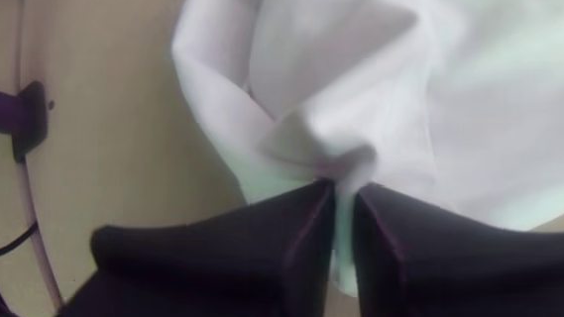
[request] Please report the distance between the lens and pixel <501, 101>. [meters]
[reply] 0.125 m
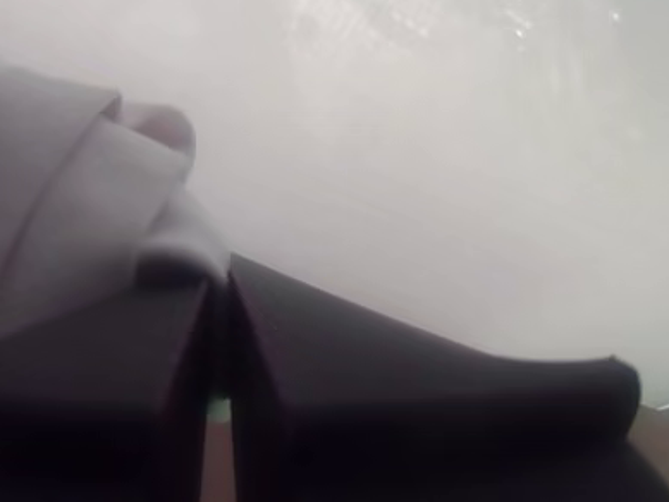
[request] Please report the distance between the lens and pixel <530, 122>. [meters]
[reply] 0.306 m
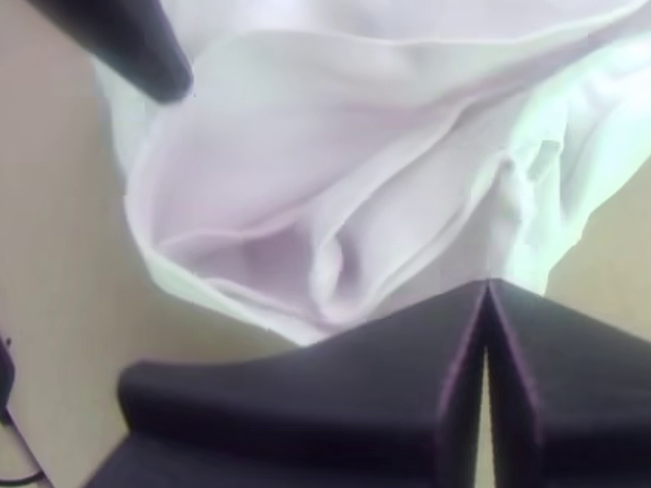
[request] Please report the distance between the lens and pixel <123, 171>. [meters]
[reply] 0.304 m
